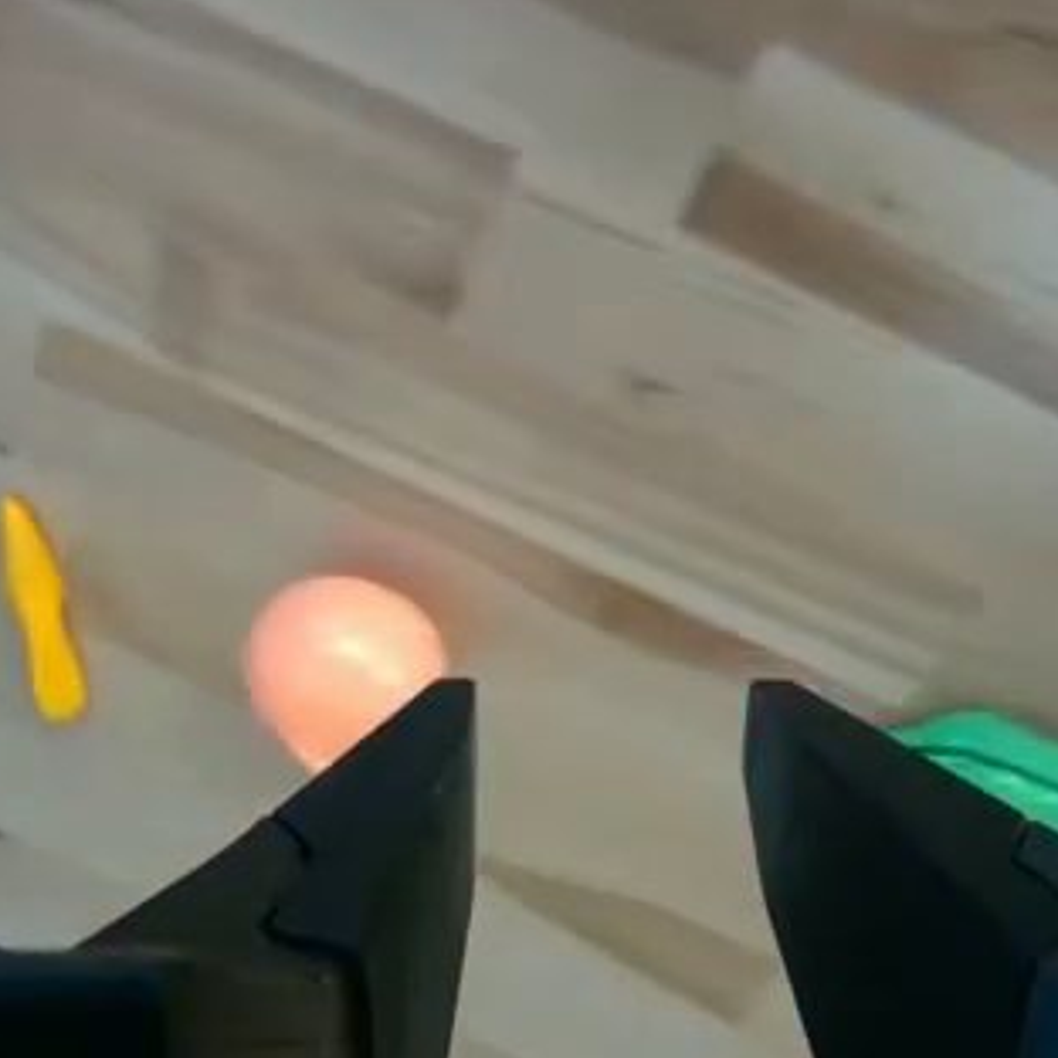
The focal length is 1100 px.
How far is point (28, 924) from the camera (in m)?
0.373
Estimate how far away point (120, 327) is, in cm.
28.3
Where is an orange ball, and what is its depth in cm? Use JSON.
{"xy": [344, 652], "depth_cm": 27.2}
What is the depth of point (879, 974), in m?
0.078
